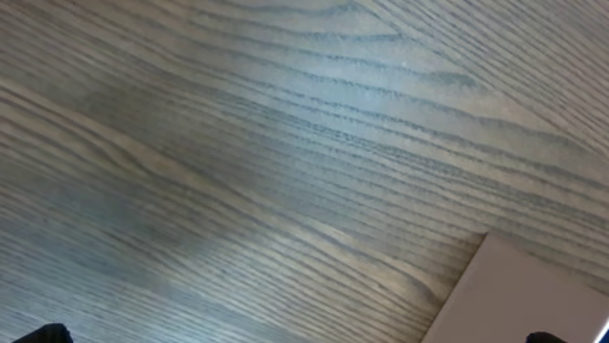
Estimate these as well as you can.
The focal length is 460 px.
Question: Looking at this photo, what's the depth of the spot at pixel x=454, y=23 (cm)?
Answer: That's 26.7 cm.

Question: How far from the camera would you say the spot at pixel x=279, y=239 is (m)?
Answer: Estimated at 0.273 m.

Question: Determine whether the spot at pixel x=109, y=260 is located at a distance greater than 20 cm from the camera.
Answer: yep

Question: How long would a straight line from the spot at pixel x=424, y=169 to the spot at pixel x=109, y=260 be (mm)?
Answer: I get 193 mm.

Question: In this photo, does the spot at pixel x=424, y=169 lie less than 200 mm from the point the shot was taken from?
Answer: nope

